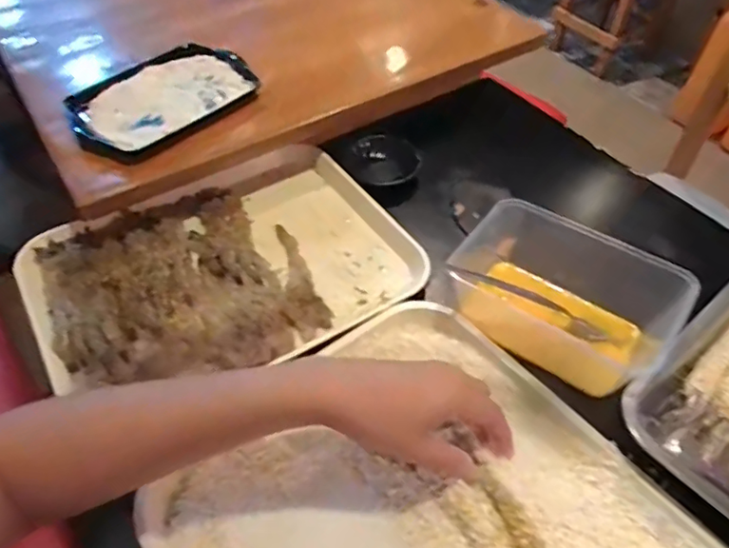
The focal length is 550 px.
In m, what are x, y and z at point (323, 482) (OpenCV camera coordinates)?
(-0.031, 0.156, 0.399)

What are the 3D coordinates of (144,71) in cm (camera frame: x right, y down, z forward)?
(-25.4, -23.3, 62.6)

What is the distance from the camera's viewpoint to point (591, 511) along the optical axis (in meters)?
0.376

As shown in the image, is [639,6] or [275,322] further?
[639,6]

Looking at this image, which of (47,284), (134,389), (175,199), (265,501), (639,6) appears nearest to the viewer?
(134,389)

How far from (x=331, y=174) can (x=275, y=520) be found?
38.1cm

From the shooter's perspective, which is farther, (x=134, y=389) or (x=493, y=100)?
(x=493, y=100)

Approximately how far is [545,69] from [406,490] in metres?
2.281

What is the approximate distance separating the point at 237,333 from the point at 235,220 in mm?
149

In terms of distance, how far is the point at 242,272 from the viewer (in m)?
0.525

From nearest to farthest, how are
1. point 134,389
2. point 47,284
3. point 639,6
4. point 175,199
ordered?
point 134,389, point 47,284, point 175,199, point 639,6

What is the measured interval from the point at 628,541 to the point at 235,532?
0.879ft

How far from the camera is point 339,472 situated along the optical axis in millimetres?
401

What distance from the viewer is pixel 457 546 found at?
1.194 ft

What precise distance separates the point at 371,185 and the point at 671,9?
212.8cm

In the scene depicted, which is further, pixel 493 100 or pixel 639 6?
pixel 639 6

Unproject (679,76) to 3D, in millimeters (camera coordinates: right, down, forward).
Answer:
(1242, -778, 2272)

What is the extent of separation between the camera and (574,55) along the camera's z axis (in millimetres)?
2380

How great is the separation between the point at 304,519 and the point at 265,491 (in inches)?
1.43

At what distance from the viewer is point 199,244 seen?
557mm

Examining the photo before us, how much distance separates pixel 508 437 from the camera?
0.387 meters

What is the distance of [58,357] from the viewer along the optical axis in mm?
468

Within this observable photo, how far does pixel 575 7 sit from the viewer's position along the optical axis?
227.9 centimetres
